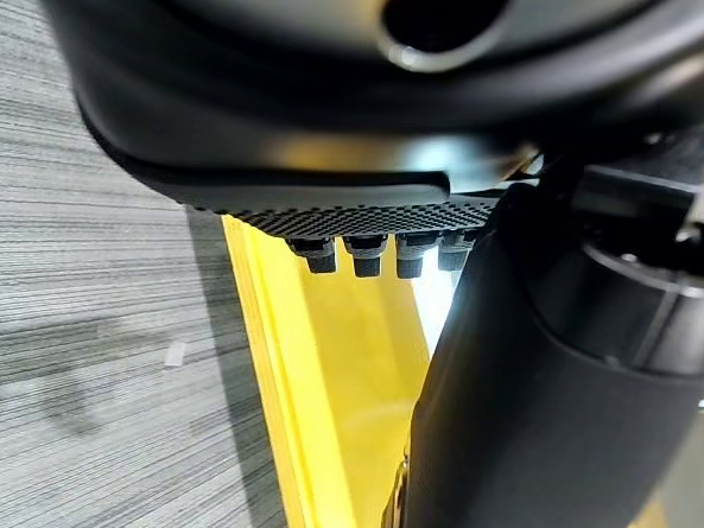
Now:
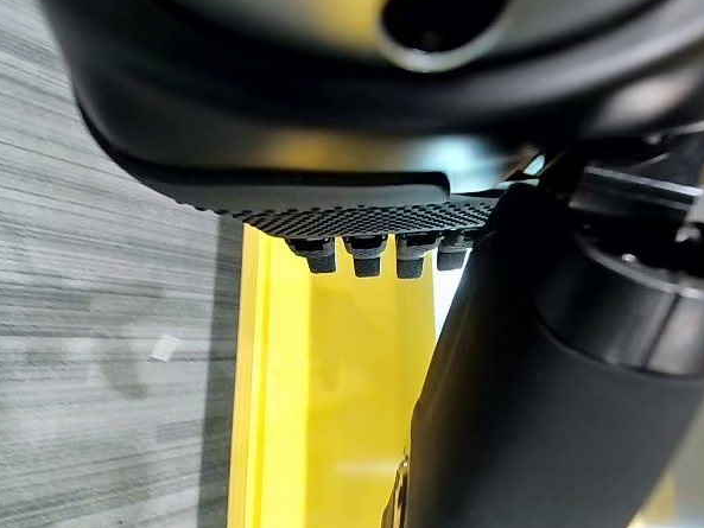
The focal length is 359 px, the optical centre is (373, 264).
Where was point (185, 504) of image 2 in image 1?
[232, 481]
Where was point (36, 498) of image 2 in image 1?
[102, 511]
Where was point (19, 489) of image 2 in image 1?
[84, 507]
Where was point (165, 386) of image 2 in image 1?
[186, 387]
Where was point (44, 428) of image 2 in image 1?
[90, 450]
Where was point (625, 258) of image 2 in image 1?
on the gripper
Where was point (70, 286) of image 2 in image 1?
[74, 320]
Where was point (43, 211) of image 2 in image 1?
[24, 257]
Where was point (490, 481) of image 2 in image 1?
on the gripper
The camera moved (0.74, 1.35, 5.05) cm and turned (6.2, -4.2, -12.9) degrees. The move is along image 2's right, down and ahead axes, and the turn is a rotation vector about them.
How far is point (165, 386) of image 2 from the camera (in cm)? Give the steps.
In image 1: (186, 387)
Lens distortion: small
Corrected for the turn = (186, 387) rotated by (-6.2, 4.2, 12.9) degrees = (185, 383)
Disparity in x = 185 - 165 = 20 px
Pixels from centre = 185 - 373 = -188 px
Depth = (focal length · move right - pixels from centre · move ahead) / disparity = (359 · 0.74 - (-188) · 5.05) / 20 = (265.66 - (-949.4)) / 20 = 1215.06 / 20 = 60.8 cm
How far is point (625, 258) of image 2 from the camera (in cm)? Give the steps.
In image 1: it moves with the camera, so can't triangulate
Depth by eye ≈ 5.3 cm
